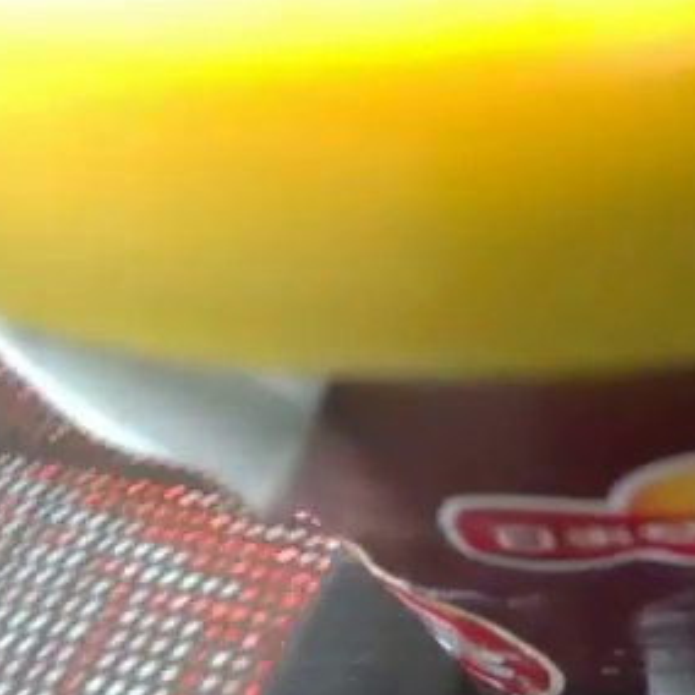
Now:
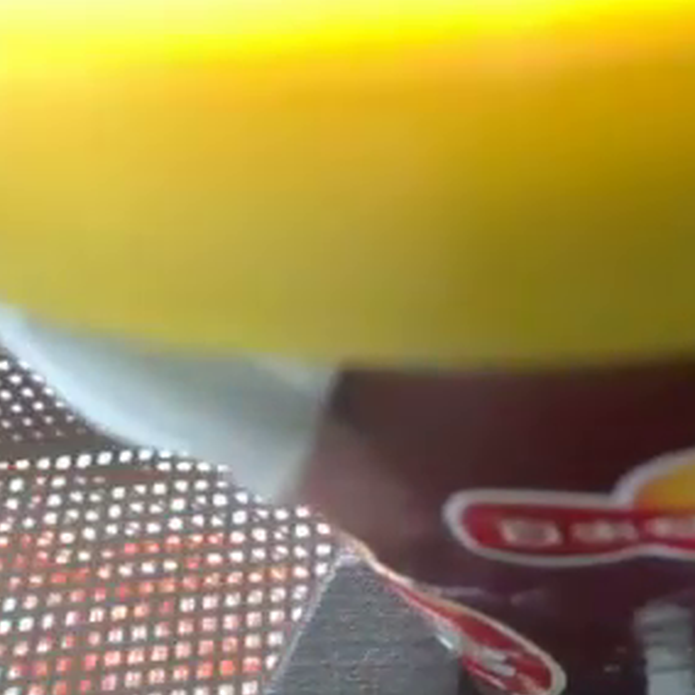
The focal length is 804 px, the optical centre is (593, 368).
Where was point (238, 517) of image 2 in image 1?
hidden
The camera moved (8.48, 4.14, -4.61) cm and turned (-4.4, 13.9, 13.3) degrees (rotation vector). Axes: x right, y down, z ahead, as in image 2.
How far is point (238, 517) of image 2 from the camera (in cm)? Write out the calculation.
Same point in image 1: hidden, so can't triangulate
Depth by eye ~ 41.5 cm
